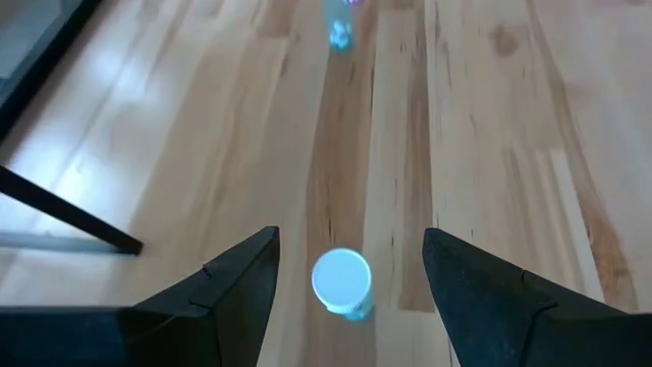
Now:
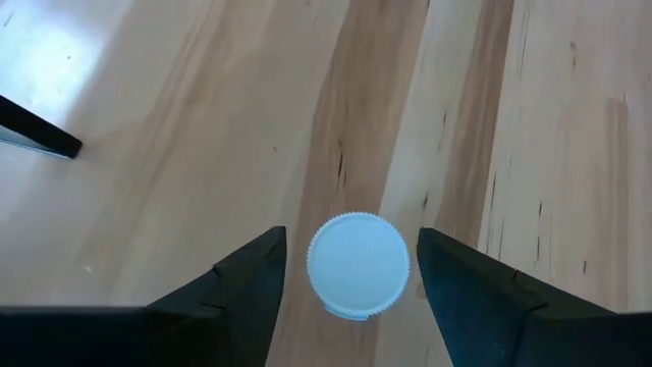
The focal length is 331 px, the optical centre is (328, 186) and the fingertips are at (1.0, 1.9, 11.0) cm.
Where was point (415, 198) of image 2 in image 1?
[385, 239]
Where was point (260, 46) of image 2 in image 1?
[261, 155]
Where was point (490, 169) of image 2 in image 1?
[433, 213]
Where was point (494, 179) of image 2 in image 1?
[437, 219]
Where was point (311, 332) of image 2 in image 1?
[328, 342]
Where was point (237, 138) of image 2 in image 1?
[254, 221]
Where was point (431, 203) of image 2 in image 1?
[396, 242]
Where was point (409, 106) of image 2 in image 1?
[370, 178]
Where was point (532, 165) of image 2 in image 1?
[461, 205]
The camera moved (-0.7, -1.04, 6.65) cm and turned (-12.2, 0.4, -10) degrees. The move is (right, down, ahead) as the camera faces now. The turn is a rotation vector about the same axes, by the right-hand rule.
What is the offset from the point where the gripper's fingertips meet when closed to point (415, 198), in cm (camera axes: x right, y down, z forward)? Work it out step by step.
Match in image 1: (385, 239)
Lens distortion: small
Without the rotation = (385, 239) rotated by (12.2, -0.4, 10) degrees = (378, 177)
Shift in x = 378 − 415 = -37 px
Pixels from centre = 378 − 328 = 50 px
Depth = (focal length × move right − pixels from centre × move ahead) / shift = (331 × (-0.7) − 50 × 6.65) / (-37) = (-231.7 − 332.5) / (-37) = -564.2 / (-37) = 15.2 cm
Right of the camera = (x − centre x) × depth / focal length = (415 − 328) × 15.2 / 331 = 4.0 cm
Down from the camera = (y − centre y) × depth / focal length = (198 − 186) × 15.2 / 331 = 0.6 cm
Offset = (right, down, depth) − fingertips = (4.0, 0.6, 15.2) − (1.0, 1.9, 11.0) = (3.0, -1.3, 4.2) cm
Between the fingers? no
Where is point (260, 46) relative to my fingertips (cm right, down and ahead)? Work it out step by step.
Match in image 1: (261, 155)
Lens distortion: small, but the parallax is too slight for a reliable depth
Depth ≈ 18.4 cm
Right of the camera = (x − centre x) × depth / focal length = (260 − 328) × 18.4 / 331 = -3.8 cm
Down from the camera = (y − centre y) × depth / focal length = (46 − 186) × 18.4 / 331 = -7.8 cm
Offset = (right, down, depth) − fingertips = (-3.8, -7.8, 18.4) − (1.0, 1.9, 11.0) = (-4.8, -9.7, 7.4) cm
Between the fingers? no
